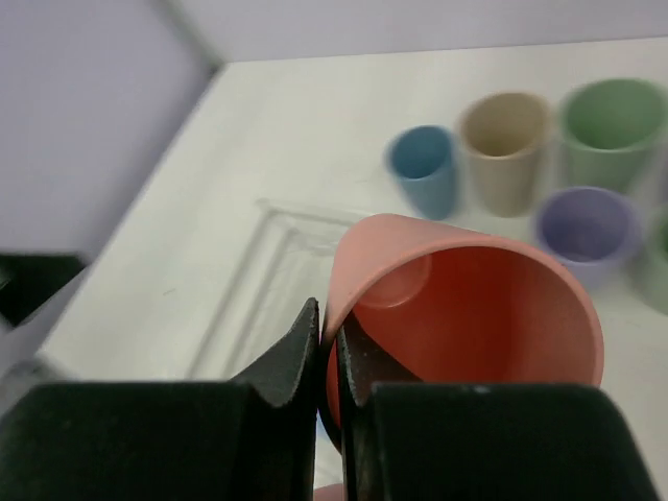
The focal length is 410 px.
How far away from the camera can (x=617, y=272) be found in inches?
16.12

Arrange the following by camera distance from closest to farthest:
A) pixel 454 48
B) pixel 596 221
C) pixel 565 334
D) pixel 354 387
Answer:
pixel 354 387 → pixel 565 334 → pixel 596 221 → pixel 454 48

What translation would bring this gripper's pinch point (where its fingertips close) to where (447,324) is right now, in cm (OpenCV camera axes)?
(6.0, 1.6, 5.6)

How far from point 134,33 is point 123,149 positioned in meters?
0.23

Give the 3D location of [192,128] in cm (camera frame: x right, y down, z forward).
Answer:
(-28.5, -25.1, 83.1)

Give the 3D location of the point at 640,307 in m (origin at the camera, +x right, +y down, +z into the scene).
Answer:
(0.296, 0.054, 0.387)

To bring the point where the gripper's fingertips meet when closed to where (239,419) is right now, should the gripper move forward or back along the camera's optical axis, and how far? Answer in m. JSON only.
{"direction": "back", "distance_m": 0.114}

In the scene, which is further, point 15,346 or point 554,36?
point 15,346

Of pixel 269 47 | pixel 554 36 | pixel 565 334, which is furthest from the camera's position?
pixel 269 47

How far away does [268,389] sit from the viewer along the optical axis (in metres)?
0.07

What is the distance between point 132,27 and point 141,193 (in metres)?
0.33

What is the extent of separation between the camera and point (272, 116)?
746 millimetres

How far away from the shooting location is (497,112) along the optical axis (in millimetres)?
422

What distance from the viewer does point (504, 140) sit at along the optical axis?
1.443 feet

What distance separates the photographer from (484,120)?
1.424 feet

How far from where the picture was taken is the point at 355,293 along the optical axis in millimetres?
110

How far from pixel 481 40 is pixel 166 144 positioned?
66.8cm

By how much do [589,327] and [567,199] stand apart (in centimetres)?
29.0

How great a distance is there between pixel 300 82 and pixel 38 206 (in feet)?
1.69

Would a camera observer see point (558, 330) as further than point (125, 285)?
No

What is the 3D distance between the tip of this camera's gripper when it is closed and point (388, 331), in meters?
0.08

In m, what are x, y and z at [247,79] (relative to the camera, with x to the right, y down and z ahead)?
(-0.173, -0.353, 0.835)

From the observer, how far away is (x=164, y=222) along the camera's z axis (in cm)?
72.5

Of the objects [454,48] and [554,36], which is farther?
[454,48]

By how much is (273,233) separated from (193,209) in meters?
0.19

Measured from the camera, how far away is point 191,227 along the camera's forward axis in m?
0.69

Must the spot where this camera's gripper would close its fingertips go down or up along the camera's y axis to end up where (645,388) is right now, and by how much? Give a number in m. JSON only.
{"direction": "down", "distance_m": 0.101}
